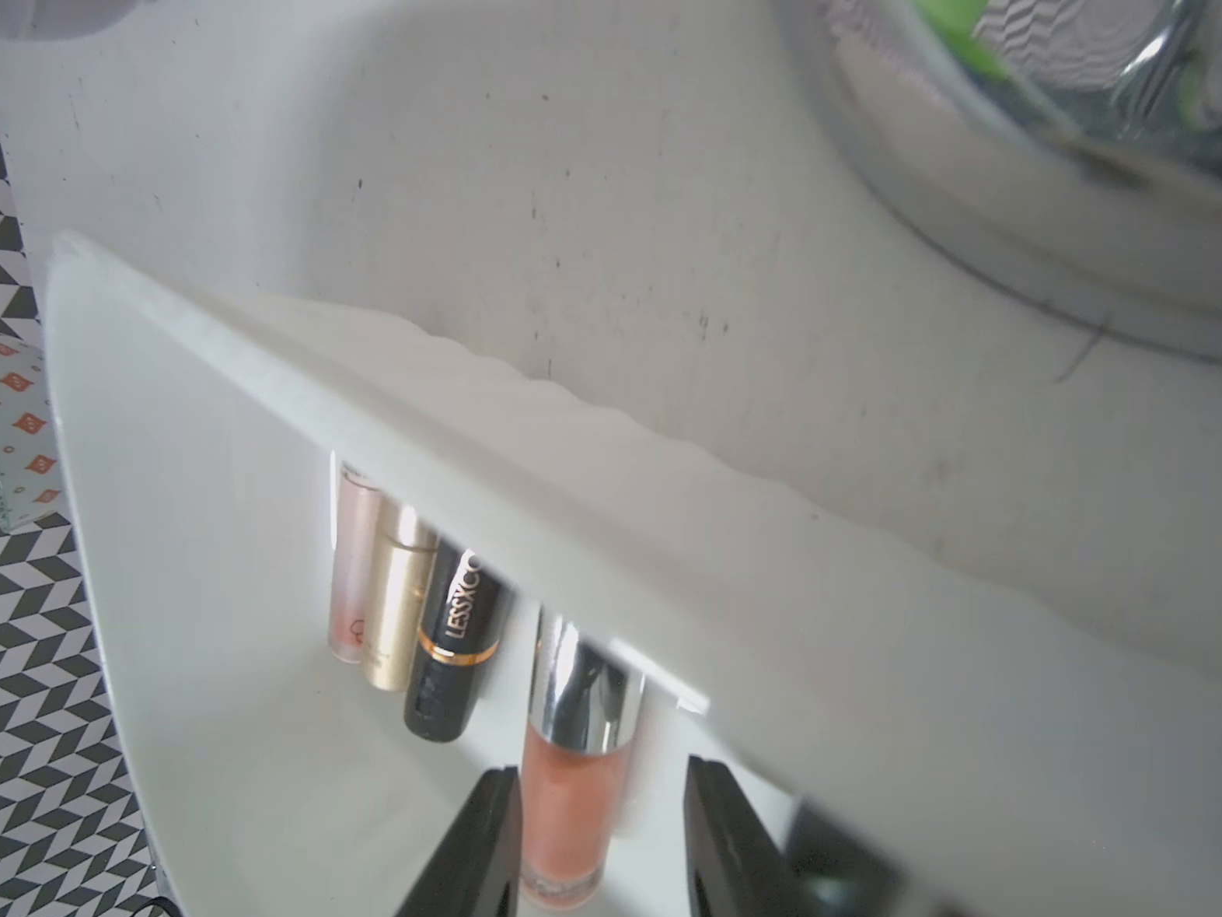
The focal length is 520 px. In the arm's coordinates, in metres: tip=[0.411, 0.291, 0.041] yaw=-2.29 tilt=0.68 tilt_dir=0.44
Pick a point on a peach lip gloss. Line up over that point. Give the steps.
Peach lip gloss: at (563, 799)
Going straight down, the gripper lands at: (637, 742)
Error right in the image ≈ -0.011 m
Error up in the image ≈ -0.013 m
Image right, in the arm's axes = (cos(yaw), sin(yaw)) = (cos(-2.29), sin(-2.29)) = (-0.659, -0.752)
Image up, in the arm's axes = (-sin(yaw), cos(yaw)) = (0.752, -0.659)
Move = error right × image right + error up × image up = -0.011 × (-0.659, -0.752) + (-0.013) × (0.752, -0.659) = (-0.003, 0.017) m
New position = tip + move = (0.411, 0.291) + (-0.003, 0.017) = (0.408, 0.308) m
Length of the move = √((-0.003)² + 0.017²) = 0.017 m
Lined up before moving (within 0.02 m)? 0.017 < 0.02, so yes
